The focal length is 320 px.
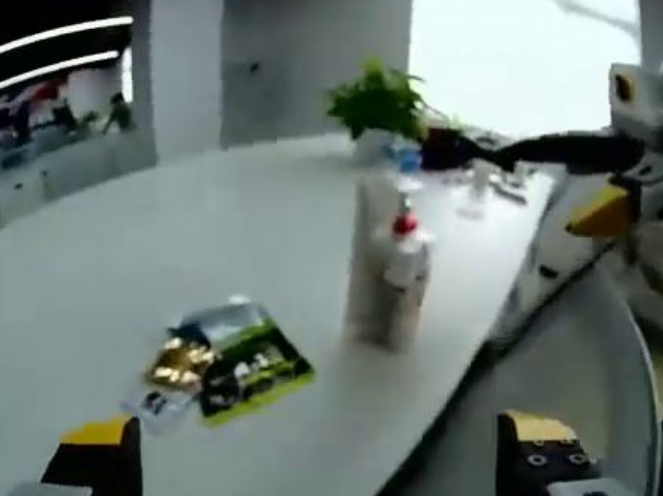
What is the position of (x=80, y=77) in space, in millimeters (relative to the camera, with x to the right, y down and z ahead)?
(-3524, -2641, 3108)

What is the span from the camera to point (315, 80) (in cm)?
258.8

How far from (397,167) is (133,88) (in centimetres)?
262.7

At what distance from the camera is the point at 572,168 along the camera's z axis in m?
0.210

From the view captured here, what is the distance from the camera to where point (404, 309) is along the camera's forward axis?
0.315 m

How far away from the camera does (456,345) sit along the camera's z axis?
0.345 m

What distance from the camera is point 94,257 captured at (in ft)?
1.528

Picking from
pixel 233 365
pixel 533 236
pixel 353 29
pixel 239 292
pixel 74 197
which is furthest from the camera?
pixel 353 29

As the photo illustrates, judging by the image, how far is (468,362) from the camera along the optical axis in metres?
0.322

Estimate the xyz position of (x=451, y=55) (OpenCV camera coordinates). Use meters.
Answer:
(0.871, -1.394, 1.884)

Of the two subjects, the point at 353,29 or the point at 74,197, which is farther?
the point at 353,29

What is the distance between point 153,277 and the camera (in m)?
0.427

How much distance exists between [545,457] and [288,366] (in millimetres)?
269

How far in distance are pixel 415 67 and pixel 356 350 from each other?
2.356 meters

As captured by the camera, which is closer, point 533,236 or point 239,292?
point 239,292

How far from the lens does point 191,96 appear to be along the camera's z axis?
7.969ft

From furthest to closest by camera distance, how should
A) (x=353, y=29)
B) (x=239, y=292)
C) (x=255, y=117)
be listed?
(x=255, y=117), (x=353, y=29), (x=239, y=292)

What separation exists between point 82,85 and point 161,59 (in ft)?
8.521

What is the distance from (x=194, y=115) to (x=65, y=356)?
2792mm

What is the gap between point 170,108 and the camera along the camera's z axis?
2323mm

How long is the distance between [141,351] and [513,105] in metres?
2.354

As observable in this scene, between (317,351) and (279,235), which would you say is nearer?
(317,351)

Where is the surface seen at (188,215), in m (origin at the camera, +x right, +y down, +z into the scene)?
(-0.301, -0.074, 0.633)
